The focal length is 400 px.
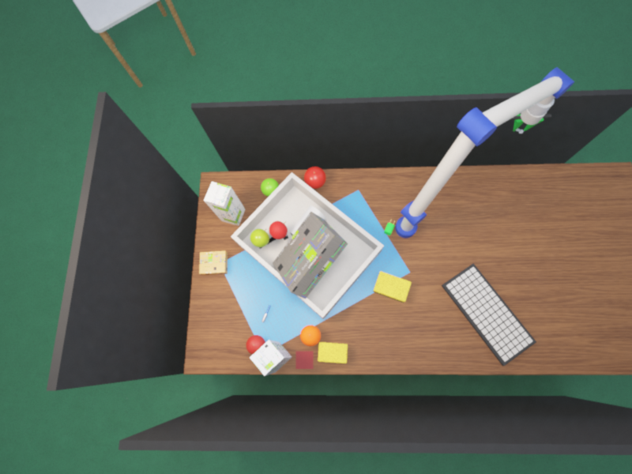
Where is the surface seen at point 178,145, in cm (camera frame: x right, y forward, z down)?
(-79.2, 231.7, -52.7)

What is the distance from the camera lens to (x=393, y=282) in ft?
4.254

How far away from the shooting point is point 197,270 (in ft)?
4.500

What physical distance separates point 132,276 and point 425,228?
94.1 cm

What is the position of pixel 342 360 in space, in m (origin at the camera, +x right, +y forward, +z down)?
(0.081, 1.232, 0.380)

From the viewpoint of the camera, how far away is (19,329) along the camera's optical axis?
2064mm

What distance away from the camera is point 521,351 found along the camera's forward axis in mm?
1234

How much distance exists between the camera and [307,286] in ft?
3.934

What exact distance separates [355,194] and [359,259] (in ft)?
0.773

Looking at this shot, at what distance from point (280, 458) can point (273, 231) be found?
1.173 metres

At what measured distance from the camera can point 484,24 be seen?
2.444 meters

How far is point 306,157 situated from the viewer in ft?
5.806

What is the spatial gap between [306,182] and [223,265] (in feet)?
1.312

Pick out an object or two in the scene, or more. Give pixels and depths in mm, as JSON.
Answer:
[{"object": "keyboard", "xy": [488, 314], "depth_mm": 1266}, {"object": "tile", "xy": [304, 359], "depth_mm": 1266}, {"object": "sponge", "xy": [392, 287], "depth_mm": 1293}, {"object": "box", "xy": [224, 203], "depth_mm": 1222}]

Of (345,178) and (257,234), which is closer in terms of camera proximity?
(257,234)

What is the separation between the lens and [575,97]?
4.452 ft

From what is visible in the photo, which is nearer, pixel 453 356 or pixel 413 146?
pixel 453 356

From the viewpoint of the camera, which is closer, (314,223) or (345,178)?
(314,223)
